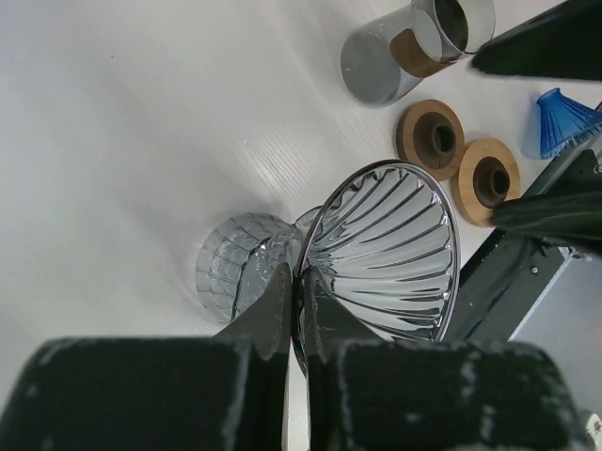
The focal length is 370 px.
Query: Report the depth value at point 536,187.
Options: 13 centimeters | 54 centimeters | 26 centimeters | 111 centimeters
Result: 54 centimeters
Query: Quick one: depth of point 467,104?
Options: 24 centimeters | 96 centimeters | 191 centimeters | 48 centimeters
Result: 48 centimeters
Query: i need the depth for point 144,108
Options: 12 centimeters | 19 centimeters | 32 centimeters | 7 centimeters
Result: 32 centimeters
Query: Looking at this photo, what's the depth of point 149,68?
Options: 20 centimeters | 50 centimeters | 32 centimeters | 13 centimeters
Result: 32 centimeters
Query: In terms of depth, which comes first from the camera: point 262,70 or point 518,328?
Options: point 262,70 | point 518,328
Result: point 262,70
Query: How far away from the viewer does point 158,318 sit?
Options: 32 centimeters | 19 centimeters | 91 centimeters | 54 centimeters
Result: 32 centimeters
Query: Determine the distance from point 262,70 to point 158,318.
Options: 13 centimeters | 25 centimeters
Result: 25 centimeters
